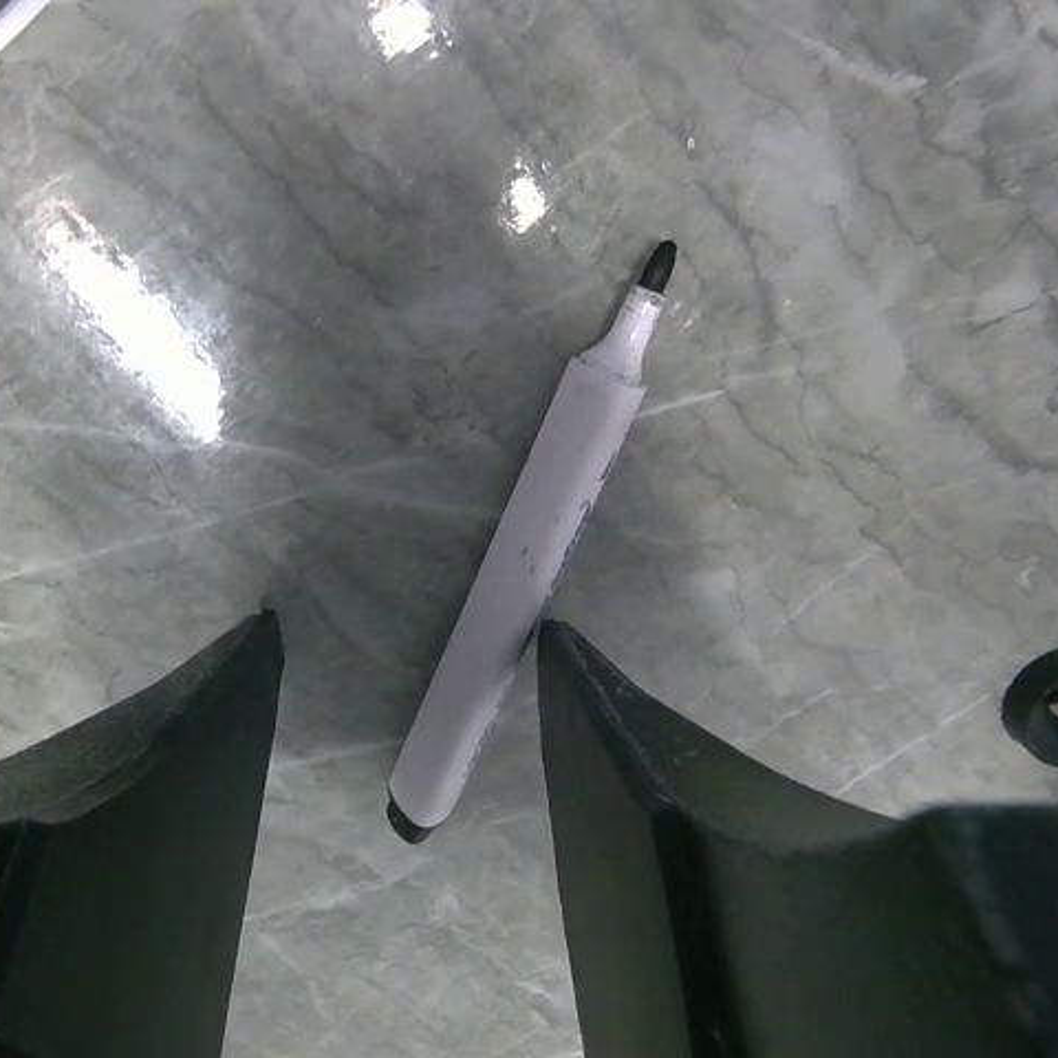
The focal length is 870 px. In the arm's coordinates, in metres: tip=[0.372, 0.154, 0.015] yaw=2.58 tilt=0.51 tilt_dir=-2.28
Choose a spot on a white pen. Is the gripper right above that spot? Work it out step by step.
White pen: at (596, 402)
Spot straight below the gripper: (409, 625)
Gap right in the picture ≈ 0.030 m
Gap up in the picture ≈ 0.041 m
Picture right, in the arm's axes = (cos(yaw), sin(yaw)) = (cos(2.58), sin(2.58)) = (-0.846, 0.533)
Picture up, in the arm's axes = (-sin(yaw), cos(yaw)) = (-0.533, -0.846)
Move = gap right · picture right + gap up · picture up = 0.030 · (-0.846, 0.533) + 0.041 · (-0.533, -0.846) = (-0.047, -0.019) m
Target = tip + move = (0.372, 0.154) + (-0.047, -0.019) = (0.325, 0.135) m
Distance to move = √((-0.047)² + (-0.019)²) = 0.051 m
Lined up (within 0.02 m)? 0.051 ≥ 0.02, so no
